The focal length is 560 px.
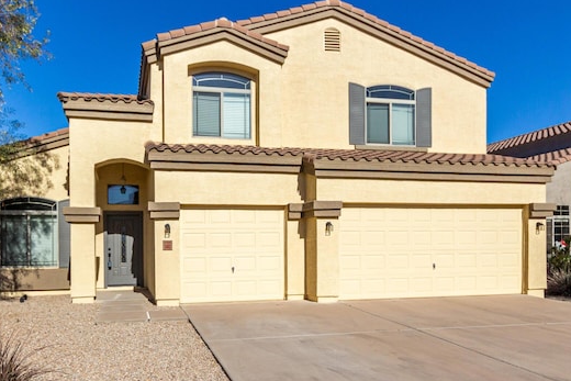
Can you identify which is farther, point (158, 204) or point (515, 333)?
point (158, 204)

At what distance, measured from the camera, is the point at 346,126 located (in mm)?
15645

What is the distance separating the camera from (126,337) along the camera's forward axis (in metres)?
9.68

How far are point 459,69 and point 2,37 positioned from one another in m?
12.1

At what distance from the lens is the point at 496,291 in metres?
14.6

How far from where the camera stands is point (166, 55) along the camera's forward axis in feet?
46.8

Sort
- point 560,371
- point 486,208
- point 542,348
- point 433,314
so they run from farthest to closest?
point 486,208 → point 433,314 → point 542,348 → point 560,371

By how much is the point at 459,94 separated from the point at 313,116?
4.70 m

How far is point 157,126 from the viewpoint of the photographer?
1451 cm

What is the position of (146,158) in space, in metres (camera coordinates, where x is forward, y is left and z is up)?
(13.56, 3.32, 0.76)

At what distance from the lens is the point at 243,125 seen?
14878 millimetres

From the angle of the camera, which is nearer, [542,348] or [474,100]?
[542,348]

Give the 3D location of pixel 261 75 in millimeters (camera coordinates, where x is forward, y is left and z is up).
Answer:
(14765, 615, 3019)

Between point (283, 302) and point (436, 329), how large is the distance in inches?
171

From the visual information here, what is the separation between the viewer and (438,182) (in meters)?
14.2

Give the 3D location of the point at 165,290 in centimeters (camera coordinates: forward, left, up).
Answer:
(1287, 274, -228)

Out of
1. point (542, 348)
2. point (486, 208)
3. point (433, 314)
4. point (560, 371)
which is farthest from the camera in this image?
point (486, 208)

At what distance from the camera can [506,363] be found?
25.1 ft

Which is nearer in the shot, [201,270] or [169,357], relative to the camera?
[169,357]

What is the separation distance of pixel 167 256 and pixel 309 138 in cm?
510

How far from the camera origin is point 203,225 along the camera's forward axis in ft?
44.0

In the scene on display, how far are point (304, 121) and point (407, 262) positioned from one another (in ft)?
15.5

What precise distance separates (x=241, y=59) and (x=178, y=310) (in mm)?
6530
